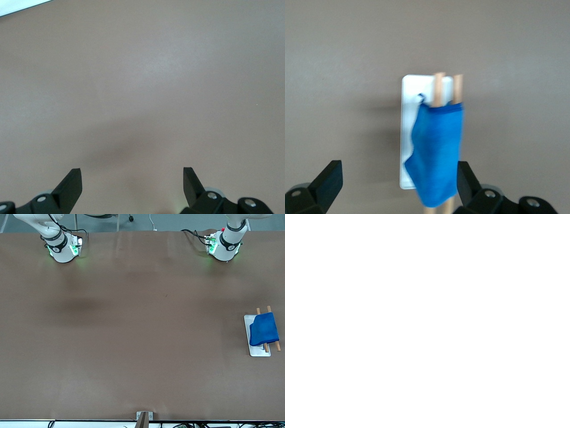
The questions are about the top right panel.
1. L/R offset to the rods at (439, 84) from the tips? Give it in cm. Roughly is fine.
5 centimeters right.
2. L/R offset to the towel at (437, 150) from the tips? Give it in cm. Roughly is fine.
5 centimeters right.
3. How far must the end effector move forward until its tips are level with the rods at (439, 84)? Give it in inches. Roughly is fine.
5 inches.
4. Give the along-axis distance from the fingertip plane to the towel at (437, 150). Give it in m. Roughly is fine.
0.13 meters.
